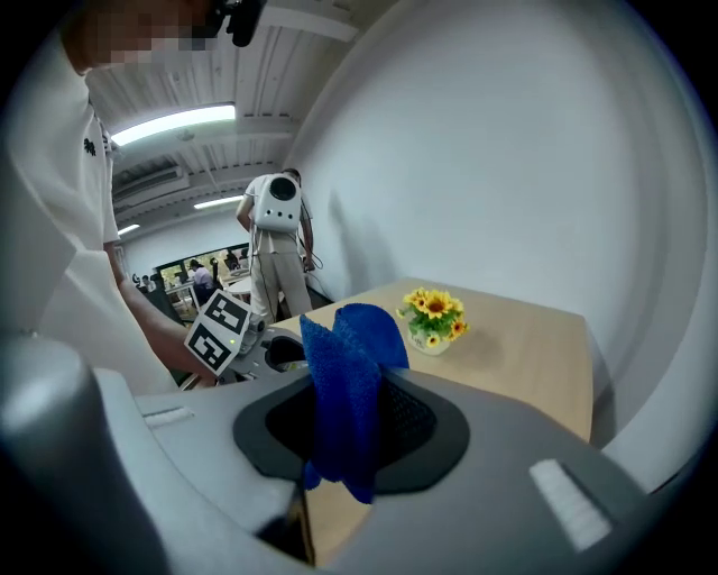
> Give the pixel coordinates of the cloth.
(342, 394)
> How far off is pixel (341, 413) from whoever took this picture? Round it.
about 8 cm
